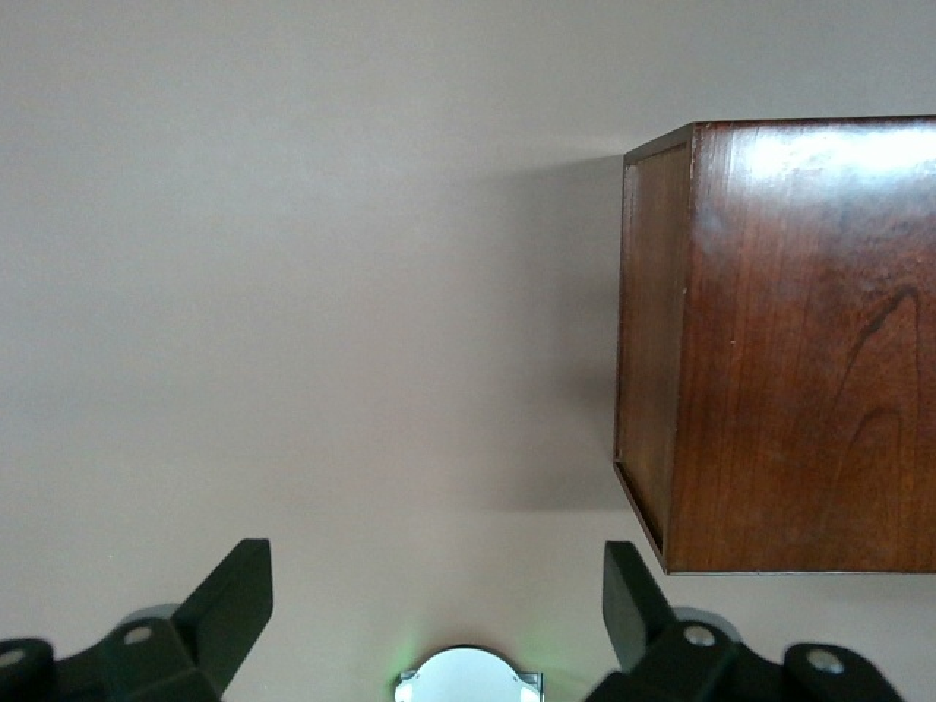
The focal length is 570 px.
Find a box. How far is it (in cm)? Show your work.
Position in the image: (775, 427)
Endpoints: (775, 122), (775, 571)
Size in pixels = 571 - 122 = 449 px
Physical size ≈ 34.0 cm
Depth = focal length * physical size / size in pixels = 570 * 34.0 / 449 = 43.2 cm
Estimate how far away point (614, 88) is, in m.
0.567
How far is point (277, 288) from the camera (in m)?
0.630
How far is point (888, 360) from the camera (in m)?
0.409
